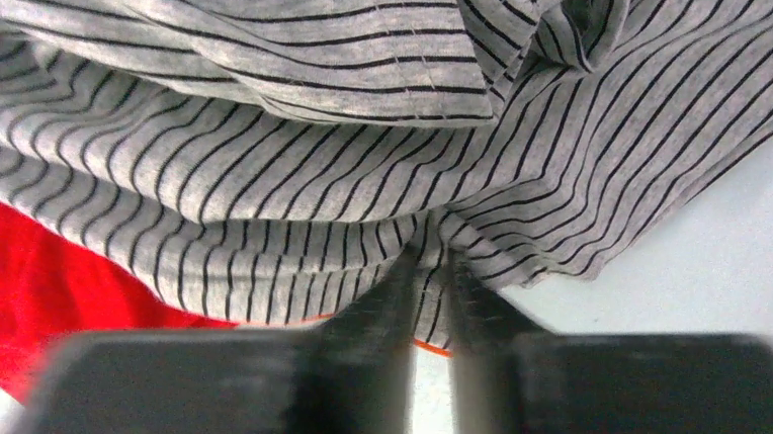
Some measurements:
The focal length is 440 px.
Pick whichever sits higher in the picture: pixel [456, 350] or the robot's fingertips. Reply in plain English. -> In the picture, the robot's fingertips appear higher than pixel [456, 350].
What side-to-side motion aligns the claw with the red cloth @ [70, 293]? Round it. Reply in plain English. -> Seen from the wrist camera, the red cloth @ [70, 293] is offset from the fingertips by 11cm left.
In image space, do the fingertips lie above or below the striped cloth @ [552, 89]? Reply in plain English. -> The fingertips appear below the striped cloth @ [552, 89] in the picture.
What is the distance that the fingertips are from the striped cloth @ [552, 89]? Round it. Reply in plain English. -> Distance from the claw tips to the striped cloth @ [552, 89] is estimated at 7cm.
